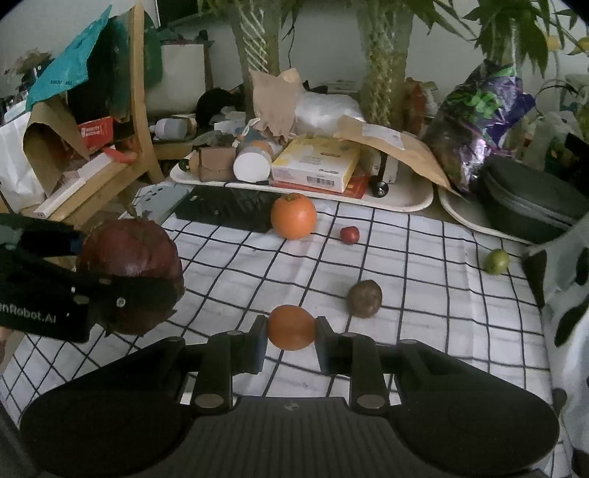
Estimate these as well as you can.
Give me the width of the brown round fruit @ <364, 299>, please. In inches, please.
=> 1.3 inches
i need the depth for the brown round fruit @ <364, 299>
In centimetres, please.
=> 22.9 centimetres
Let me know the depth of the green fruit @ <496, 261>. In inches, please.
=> 9.5 inches
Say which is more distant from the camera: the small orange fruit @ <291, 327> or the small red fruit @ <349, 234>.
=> The small red fruit
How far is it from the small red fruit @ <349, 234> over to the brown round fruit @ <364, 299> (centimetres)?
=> 8.9 centimetres
